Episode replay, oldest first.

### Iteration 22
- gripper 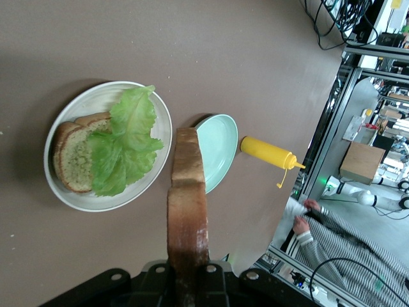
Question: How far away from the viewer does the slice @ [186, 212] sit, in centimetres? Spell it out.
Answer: Twelve centimetres.

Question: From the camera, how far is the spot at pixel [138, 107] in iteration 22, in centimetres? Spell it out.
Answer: Thirty-four centimetres.

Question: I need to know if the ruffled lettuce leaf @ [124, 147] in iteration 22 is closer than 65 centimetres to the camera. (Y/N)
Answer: Y.


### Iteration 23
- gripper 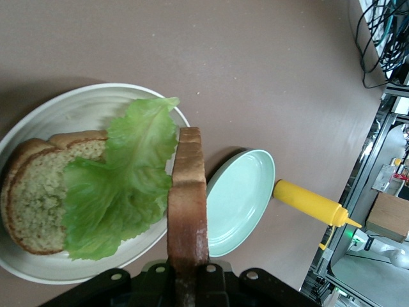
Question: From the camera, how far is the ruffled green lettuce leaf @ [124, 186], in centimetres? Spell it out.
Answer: Twenty-one centimetres.

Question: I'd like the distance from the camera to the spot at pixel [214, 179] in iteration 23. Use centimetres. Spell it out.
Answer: Thirty-seven centimetres.

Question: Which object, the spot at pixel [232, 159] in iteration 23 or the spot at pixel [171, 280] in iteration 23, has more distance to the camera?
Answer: The spot at pixel [232, 159] in iteration 23.


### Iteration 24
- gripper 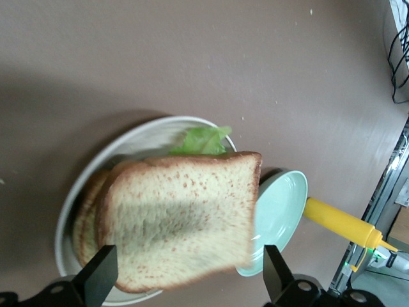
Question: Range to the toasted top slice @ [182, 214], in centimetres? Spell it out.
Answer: Twenty centimetres.

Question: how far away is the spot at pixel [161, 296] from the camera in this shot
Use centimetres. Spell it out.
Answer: Thirty-three centimetres.

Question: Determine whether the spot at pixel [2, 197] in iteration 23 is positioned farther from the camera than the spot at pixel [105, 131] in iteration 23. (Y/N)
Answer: N.

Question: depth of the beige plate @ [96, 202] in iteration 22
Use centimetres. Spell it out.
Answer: Thirty-eight centimetres.

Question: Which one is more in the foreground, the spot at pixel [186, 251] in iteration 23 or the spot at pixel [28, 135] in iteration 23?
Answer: The spot at pixel [186, 251] in iteration 23.

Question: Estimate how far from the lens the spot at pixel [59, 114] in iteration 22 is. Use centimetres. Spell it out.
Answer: Thirty-one centimetres.

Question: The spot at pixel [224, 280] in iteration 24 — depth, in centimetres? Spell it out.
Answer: Forty-four centimetres.

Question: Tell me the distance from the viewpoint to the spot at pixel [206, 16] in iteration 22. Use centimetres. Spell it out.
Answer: Forty-four centimetres.

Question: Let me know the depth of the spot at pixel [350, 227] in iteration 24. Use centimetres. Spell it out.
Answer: Fifty-one centimetres.

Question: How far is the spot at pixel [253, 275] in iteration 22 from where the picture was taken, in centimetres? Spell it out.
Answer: Eleven centimetres.

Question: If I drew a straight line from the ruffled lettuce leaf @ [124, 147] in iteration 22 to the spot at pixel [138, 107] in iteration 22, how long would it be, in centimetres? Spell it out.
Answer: Six centimetres.

